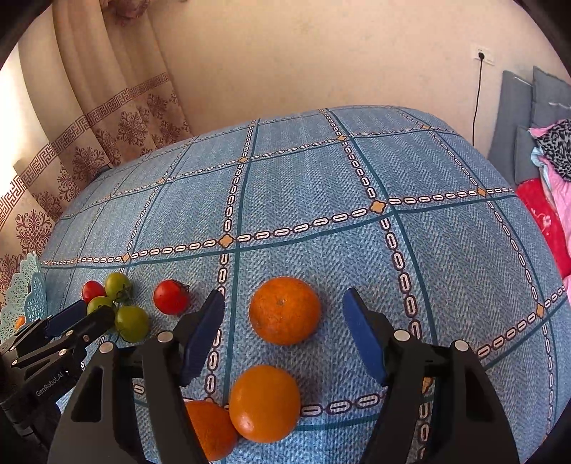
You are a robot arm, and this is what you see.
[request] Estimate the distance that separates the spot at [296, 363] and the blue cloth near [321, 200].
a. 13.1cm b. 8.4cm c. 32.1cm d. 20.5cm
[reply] a.
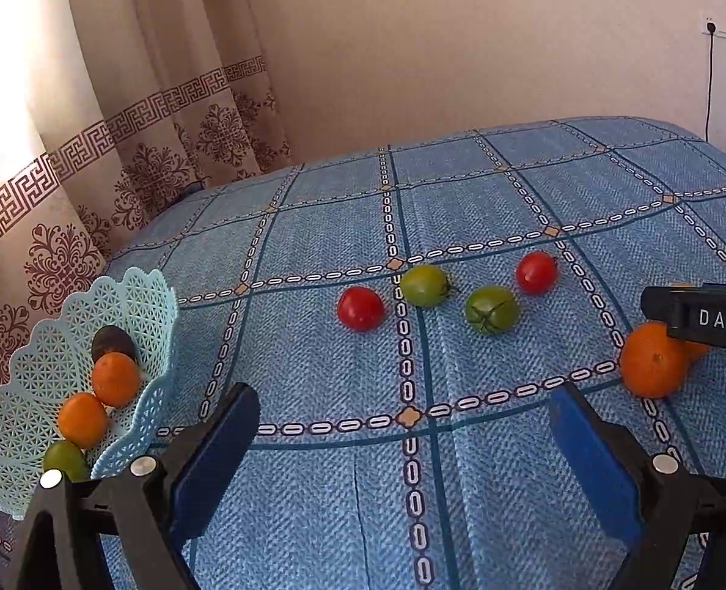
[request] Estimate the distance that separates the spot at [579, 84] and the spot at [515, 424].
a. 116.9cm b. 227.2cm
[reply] a.
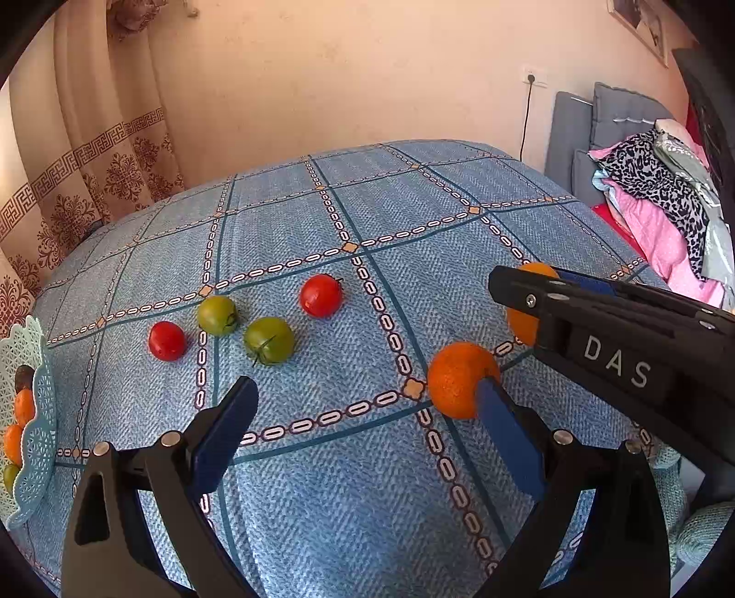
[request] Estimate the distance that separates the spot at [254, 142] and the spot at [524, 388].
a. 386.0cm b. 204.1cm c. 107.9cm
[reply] c.
